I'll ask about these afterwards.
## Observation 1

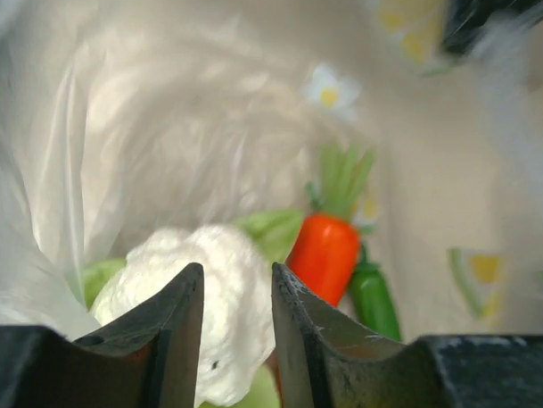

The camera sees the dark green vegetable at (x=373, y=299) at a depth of 274 millimetres.
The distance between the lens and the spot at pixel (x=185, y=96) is 283 millimetres.
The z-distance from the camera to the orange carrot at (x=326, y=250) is 259 millimetres.
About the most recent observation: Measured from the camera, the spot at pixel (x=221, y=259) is 215 millimetres away.
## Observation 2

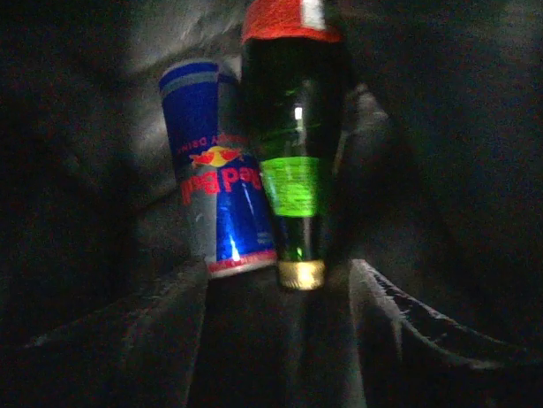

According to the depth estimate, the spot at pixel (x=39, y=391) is 53 millimetres from the camera.
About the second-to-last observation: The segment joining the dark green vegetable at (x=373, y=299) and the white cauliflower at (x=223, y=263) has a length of 118 millimetres.
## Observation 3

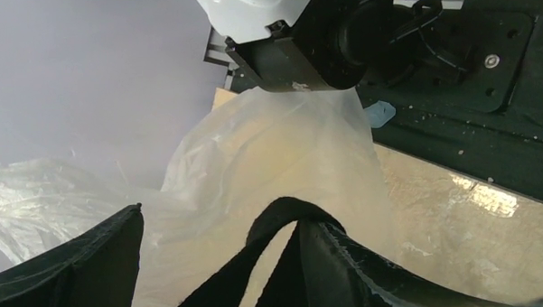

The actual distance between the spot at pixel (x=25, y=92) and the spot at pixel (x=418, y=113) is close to 426 millimetres.
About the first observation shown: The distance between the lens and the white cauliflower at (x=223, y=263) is 214 millimetres.
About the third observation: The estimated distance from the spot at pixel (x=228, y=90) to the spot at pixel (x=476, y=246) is 373 millimetres.
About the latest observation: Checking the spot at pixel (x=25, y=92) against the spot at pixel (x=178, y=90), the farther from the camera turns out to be the spot at pixel (x=178, y=90).
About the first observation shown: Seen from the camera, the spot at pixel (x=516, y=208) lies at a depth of 322 millimetres.
